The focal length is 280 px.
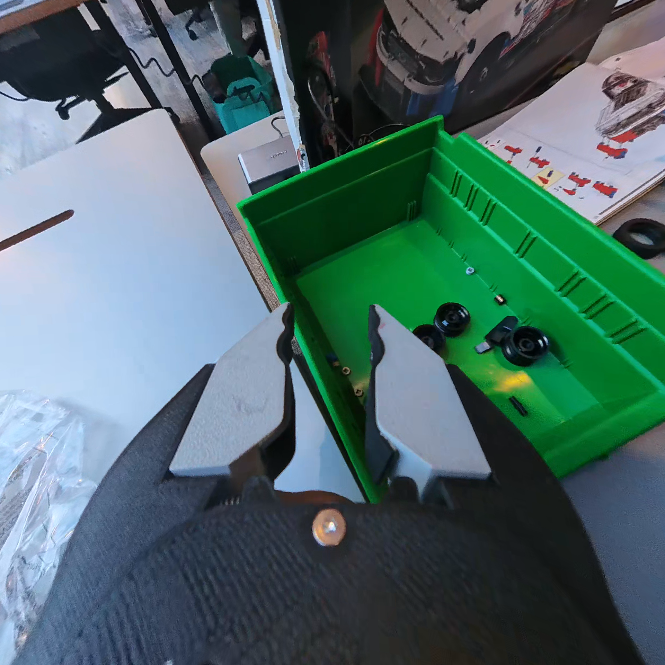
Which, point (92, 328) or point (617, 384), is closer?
point (617, 384)

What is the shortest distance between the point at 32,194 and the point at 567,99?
0.72 metres

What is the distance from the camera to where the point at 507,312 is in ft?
0.91

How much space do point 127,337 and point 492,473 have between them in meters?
0.31

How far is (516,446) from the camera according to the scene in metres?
0.07

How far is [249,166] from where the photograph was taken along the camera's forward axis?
1.260 ft

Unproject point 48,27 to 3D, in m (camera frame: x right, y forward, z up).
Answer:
(-1.072, 1.054, 1.152)

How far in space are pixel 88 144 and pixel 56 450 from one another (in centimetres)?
44.5

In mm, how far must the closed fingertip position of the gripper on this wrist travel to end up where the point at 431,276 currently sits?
194

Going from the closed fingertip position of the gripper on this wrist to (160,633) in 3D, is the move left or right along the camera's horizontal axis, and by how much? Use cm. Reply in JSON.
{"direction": "left", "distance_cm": 2.4}

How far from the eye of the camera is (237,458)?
6.5 cm

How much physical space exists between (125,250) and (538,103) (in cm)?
56.6

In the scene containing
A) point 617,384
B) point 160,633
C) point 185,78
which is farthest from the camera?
point 185,78

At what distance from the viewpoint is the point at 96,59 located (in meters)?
1.22

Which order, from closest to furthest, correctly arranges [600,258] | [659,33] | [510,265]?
1. [600,258]
2. [510,265]
3. [659,33]

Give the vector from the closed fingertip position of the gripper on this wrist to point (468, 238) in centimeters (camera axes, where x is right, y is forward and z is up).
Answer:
(14.1, 13.6, 8.2)

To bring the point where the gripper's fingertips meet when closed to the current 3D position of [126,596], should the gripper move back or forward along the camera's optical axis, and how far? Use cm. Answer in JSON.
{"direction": "back", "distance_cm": 11.0}

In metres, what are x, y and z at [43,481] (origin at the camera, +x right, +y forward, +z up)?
(-0.213, 0.206, -0.110)

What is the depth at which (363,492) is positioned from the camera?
8.78 inches

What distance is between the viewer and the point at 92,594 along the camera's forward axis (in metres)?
0.04

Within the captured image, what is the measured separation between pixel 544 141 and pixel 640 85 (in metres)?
0.13

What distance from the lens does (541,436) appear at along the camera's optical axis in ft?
0.74

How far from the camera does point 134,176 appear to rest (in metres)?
0.37

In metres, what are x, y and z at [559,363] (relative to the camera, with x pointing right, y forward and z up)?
(0.201, 0.247, -0.028)

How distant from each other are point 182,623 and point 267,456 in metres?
0.03

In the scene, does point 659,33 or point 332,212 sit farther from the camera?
point 659,33

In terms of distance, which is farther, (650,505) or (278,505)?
(650,505)
